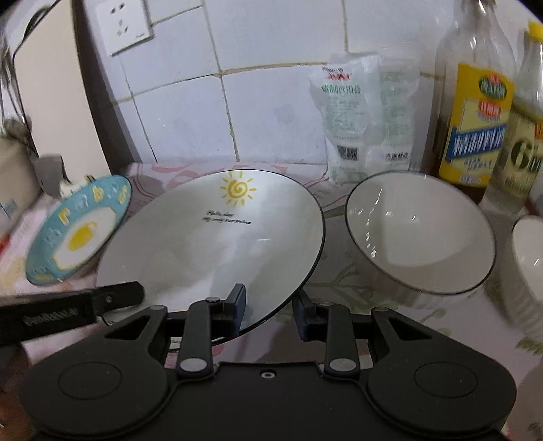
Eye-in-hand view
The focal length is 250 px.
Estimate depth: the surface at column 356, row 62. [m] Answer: 0.195 m.
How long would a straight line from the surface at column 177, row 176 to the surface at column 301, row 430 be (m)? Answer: 0.354 m.
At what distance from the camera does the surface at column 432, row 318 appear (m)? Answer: 0.158 m.
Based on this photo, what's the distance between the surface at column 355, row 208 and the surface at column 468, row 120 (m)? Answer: 0.154 m.
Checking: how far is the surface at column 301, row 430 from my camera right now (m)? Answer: 0.038 m.
